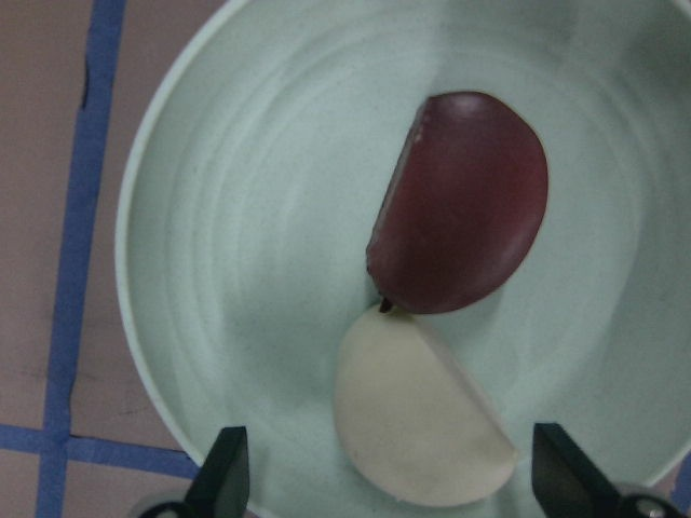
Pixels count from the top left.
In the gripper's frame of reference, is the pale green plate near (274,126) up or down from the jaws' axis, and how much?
3.9 in up
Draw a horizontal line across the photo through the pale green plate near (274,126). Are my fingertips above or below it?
below
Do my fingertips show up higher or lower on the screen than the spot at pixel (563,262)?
lower
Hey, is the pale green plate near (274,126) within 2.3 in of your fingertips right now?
no
